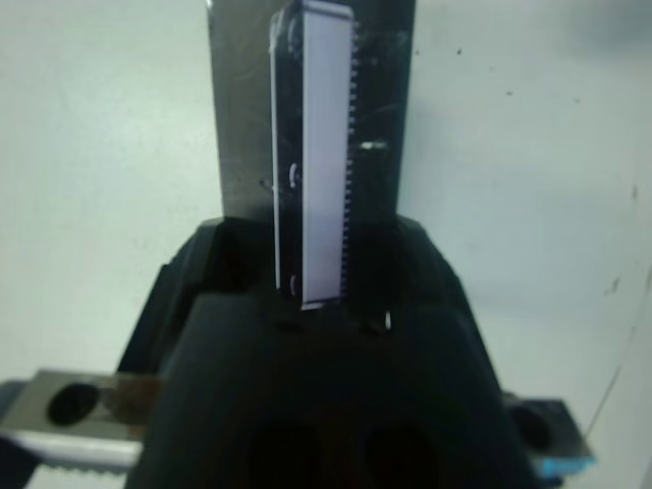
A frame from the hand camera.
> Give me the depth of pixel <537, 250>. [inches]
6.1
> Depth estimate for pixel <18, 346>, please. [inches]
6.2
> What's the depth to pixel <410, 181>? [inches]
6.0
